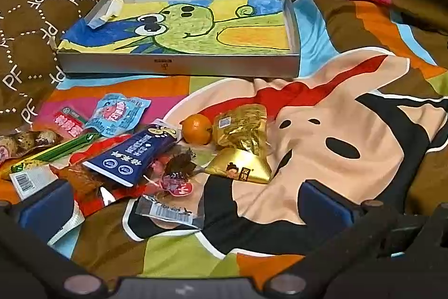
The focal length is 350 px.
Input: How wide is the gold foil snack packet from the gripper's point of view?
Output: roughly 0.059 m
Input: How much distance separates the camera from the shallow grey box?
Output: Roughly 0.506 m.
